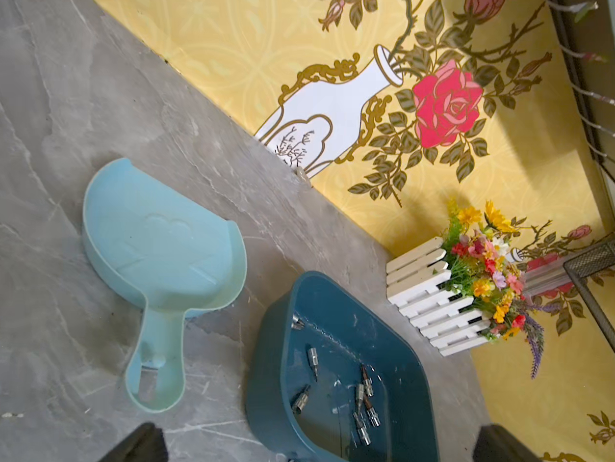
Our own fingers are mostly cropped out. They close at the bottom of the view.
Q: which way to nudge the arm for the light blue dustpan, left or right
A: left
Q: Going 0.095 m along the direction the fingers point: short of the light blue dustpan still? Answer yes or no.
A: Yes
